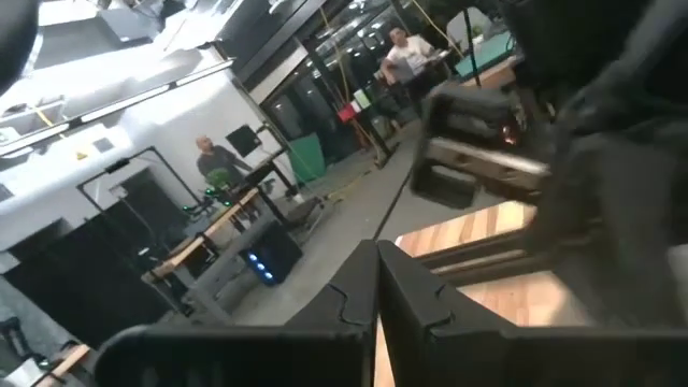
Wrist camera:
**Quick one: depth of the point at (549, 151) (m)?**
0.15

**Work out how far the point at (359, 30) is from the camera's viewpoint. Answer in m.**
4.29

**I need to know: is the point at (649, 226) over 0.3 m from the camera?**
no

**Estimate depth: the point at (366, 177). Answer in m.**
4.50

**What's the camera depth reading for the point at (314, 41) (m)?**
4.52

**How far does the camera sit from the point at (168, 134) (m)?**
4.03

